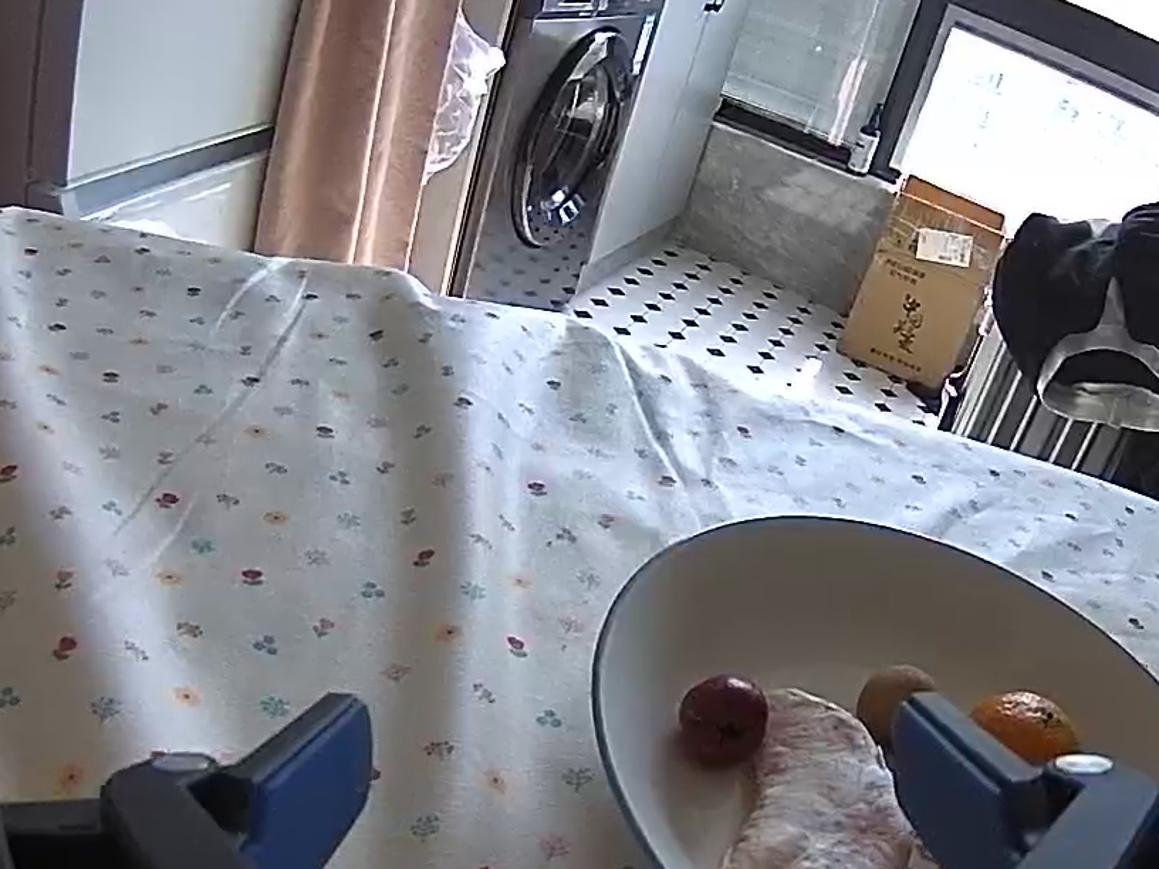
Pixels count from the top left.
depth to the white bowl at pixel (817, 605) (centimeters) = 34.2
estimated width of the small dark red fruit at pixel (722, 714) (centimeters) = 2.4
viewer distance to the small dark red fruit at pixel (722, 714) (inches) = 11.1
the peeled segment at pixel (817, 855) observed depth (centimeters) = 25.0
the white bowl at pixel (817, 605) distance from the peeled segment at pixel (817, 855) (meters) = 0.107
